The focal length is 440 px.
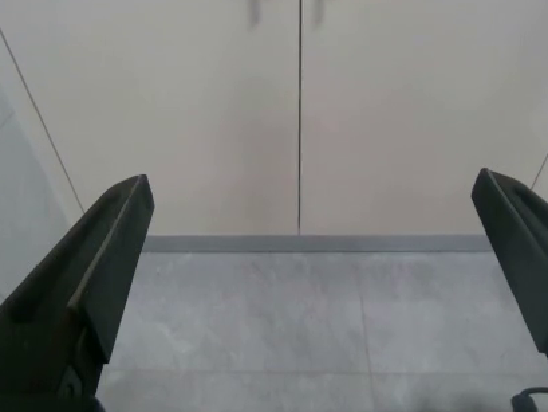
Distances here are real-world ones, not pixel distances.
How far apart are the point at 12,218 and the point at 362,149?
1.781ft

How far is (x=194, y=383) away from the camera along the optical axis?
755mm

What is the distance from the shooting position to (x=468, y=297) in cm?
86.5

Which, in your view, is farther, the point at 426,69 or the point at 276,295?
the point at 276,295

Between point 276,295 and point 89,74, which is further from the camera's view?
point 276,295

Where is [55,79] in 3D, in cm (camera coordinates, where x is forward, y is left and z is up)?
(61.7, 30.8, 17.7)

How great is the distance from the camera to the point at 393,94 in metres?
0.625

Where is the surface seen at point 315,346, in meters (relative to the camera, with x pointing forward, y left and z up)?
(0.800, -0.075, -0.258)

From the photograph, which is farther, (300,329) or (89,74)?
(300,329)

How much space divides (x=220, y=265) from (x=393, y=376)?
1.353 ft

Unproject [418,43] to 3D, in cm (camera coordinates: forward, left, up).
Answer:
(56.8, -18.9, 21.3)

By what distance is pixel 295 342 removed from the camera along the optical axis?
2.652 feet

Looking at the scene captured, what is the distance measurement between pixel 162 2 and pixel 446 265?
739 mm

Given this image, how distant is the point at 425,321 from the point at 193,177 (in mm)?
510

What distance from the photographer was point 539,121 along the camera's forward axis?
2.132ft

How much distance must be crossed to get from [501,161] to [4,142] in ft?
2.512

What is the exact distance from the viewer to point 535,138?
2.205 feet

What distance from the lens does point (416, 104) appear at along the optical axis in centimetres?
63.5

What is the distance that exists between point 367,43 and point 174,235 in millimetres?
500

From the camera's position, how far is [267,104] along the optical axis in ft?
2.100

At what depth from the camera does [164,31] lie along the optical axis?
22.26 inches
